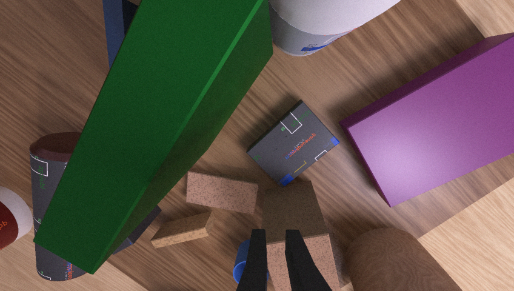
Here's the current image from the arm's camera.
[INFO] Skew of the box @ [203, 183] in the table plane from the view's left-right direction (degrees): 9
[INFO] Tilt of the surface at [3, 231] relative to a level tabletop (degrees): 90
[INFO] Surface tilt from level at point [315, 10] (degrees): 68
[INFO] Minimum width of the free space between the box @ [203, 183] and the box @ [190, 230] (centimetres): 1.0
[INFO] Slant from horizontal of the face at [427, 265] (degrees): 89
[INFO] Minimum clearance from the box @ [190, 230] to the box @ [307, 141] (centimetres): 7.6
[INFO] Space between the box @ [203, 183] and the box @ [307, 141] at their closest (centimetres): 1.5
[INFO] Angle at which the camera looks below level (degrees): 72
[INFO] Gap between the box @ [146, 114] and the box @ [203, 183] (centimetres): 2.2
